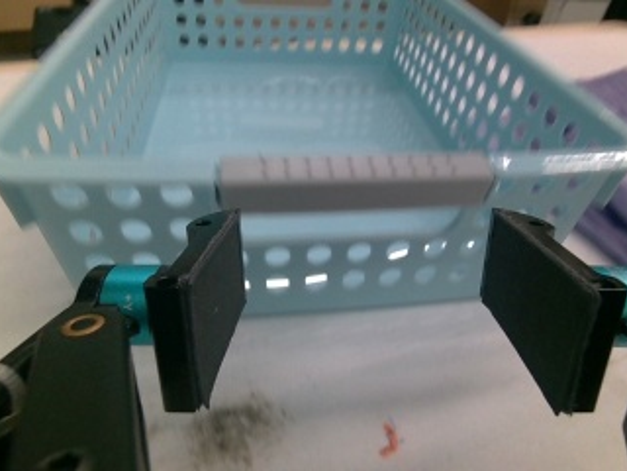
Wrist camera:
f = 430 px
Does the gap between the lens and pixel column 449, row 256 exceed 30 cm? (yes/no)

no

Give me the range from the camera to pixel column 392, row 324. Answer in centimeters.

Its depth is about 18.4 cm.

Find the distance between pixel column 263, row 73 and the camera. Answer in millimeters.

382 mm or so.

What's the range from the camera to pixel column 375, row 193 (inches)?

Around 5.2 in.

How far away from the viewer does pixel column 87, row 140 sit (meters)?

I'd estimate 0.203 m.

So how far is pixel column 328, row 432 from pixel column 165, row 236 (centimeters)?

Around 8.8 cm.

